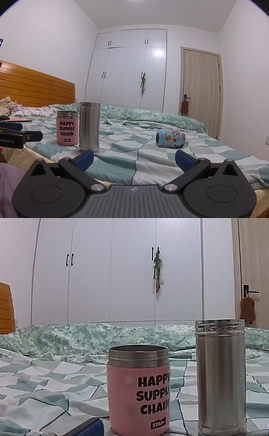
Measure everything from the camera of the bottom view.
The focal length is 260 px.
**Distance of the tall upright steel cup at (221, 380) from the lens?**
0.28 metres

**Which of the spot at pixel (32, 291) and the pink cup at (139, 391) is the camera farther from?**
the spot at pixel (32, 291)

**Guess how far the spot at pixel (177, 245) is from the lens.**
2.33 metres

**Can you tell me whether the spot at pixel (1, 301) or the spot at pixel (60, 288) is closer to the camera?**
the spot at pixel (1, 301)

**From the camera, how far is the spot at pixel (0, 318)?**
1.89 metres

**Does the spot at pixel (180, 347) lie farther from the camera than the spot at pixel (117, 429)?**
yep

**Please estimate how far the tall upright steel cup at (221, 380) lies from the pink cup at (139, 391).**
0.09 metres

